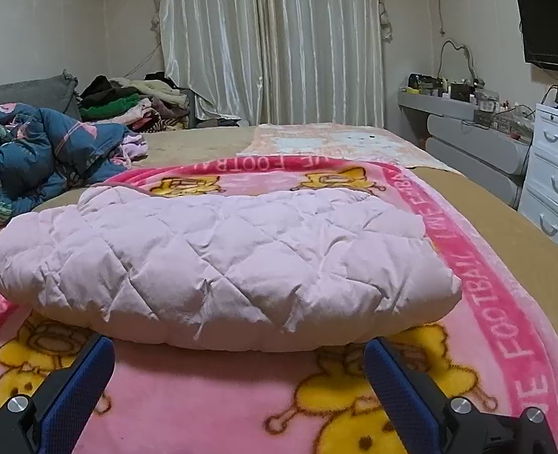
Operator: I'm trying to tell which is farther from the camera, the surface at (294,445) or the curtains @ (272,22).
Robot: curtains @ (272,22)
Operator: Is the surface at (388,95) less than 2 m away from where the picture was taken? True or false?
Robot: False.
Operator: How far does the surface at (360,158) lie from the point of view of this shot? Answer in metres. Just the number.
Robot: 1.027
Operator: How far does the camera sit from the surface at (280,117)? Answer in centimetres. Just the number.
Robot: 280.1
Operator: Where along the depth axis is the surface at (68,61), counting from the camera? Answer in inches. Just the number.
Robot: 76.0
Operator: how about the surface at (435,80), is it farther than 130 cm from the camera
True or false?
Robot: True.
